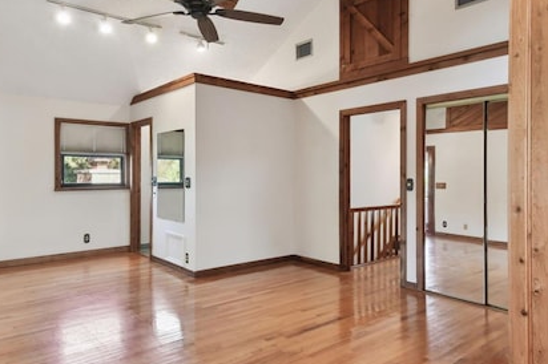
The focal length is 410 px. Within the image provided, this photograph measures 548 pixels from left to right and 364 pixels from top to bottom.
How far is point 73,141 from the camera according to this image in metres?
6.38

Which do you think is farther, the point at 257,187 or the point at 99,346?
the point at 257,187

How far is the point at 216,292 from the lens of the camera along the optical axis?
183 inches

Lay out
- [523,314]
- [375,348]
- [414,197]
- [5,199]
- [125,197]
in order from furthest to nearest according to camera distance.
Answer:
[125,197]
[5,199]
[414,197]
[375,348]
[523,314]

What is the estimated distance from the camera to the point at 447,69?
4445 mm

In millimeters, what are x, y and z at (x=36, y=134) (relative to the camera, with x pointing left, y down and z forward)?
(3438, -693, 6032)

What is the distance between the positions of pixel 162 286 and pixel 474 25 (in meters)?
4.49

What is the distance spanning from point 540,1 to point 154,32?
4.58m

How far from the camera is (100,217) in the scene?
663 cm

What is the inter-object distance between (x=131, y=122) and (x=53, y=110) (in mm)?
1141

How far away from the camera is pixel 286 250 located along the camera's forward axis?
6.20 meters

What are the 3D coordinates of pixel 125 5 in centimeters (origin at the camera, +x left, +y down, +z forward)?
(180, -214, 498)

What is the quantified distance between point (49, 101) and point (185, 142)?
2343 millimetres

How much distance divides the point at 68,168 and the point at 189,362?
14.7 feet

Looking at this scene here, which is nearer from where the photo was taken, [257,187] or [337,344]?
[337,344]

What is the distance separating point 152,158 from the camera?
245 inches

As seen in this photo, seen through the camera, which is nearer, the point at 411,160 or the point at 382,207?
the point at 411,160

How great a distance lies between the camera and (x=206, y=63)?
21.3 feet

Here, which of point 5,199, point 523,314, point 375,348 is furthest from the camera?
point 5,199

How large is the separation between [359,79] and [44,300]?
4.46 metres

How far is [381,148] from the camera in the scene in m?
7.23

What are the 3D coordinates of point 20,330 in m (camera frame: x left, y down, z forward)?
(2.15, 1.25, 3.60)

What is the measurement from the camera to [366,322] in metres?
3.76
